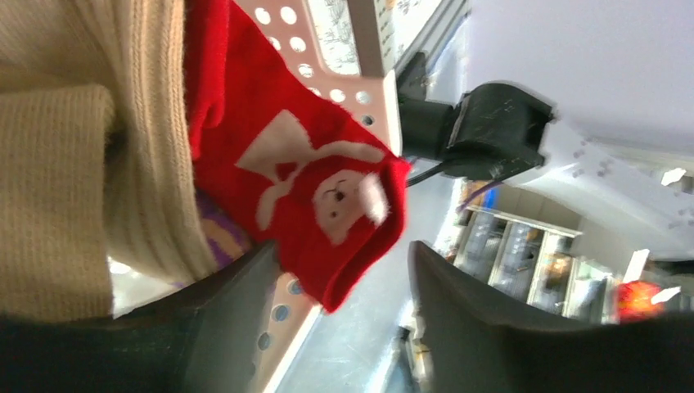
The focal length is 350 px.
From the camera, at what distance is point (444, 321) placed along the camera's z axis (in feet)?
0.30

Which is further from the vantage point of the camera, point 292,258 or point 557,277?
point 557,277

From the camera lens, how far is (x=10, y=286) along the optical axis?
0.202 feet

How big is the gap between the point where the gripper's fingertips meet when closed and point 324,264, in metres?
0.02

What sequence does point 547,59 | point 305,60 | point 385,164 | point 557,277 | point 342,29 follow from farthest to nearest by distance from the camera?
point 557,277, point 547,59, point 342,29, point 305,60, point 385,164

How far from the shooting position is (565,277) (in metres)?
3.54

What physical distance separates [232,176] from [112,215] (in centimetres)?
7.1

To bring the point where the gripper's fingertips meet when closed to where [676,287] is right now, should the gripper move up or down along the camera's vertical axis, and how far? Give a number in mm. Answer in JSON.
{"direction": "down", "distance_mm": 73}

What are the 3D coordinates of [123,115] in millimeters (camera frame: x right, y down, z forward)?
(-56, -21, 87)

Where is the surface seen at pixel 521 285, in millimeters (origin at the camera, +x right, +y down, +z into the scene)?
(1765, 868, 3568)

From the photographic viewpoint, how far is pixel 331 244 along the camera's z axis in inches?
6.34

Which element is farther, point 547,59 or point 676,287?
point 547,59

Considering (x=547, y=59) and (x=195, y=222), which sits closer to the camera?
(x=195, y=222)

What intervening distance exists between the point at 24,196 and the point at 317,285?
4.47 inches

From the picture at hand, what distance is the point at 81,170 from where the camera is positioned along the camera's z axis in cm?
7.1

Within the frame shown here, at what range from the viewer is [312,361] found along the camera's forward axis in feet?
1.26

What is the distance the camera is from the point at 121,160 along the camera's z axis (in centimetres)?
9.3

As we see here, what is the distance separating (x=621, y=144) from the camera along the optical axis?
0.64 metres

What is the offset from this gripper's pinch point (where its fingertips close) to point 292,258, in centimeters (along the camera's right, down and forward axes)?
(-2.5, 0.9, 1.9)

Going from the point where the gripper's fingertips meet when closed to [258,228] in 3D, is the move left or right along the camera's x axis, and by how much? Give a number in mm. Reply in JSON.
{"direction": "left", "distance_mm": 43}

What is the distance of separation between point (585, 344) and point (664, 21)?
2.110 ft

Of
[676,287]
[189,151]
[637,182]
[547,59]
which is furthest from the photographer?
[547,59]

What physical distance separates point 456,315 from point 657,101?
68.9 cm

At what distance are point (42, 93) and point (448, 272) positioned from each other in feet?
0.35

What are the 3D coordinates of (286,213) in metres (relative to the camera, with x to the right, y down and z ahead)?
(-0.031, 0.006, 0.175)

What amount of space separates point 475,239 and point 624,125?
3528 mm

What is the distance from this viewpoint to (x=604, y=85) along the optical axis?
22.49 inches
